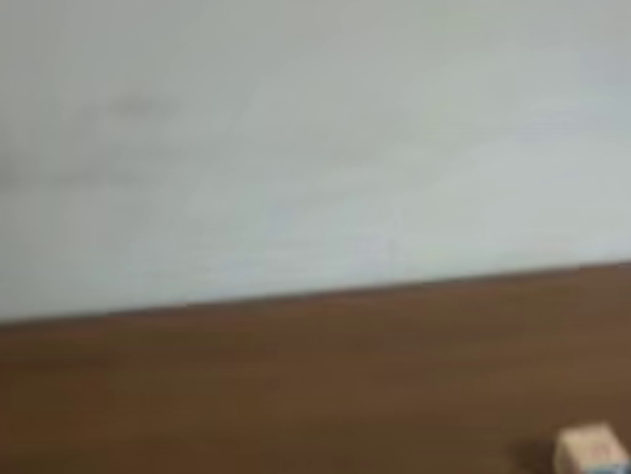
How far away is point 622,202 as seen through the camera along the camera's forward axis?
2.188ft

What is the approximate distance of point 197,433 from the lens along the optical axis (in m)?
0.525

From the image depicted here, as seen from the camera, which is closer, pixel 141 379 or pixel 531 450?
pixel 531 450

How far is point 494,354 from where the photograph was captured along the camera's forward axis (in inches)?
22.98

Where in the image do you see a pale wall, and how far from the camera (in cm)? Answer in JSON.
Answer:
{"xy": [214, 50], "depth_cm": 55.1}

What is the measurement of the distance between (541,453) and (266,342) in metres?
0.209

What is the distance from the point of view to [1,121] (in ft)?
1.820

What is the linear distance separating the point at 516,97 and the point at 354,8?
14.5 centimetres

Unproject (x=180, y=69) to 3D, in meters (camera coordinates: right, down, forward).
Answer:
(-0.096, -0.118, 0.555)

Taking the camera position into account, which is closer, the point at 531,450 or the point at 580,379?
the point at 531,450

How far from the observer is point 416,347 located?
1.948ft

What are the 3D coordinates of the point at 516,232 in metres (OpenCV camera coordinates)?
(0.165, -0.005, 0.668)

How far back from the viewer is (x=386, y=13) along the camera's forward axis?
1.822ft

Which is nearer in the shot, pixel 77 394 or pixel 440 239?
pixel 77 394

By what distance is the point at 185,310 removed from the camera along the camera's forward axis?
2.098 ft

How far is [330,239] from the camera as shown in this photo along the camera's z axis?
64.5 centimetres

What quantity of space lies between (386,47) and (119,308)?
29.8cm

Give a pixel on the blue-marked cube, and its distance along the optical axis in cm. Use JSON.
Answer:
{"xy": [590, 460], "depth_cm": 45.7}

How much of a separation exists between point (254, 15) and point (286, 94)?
0.062 m
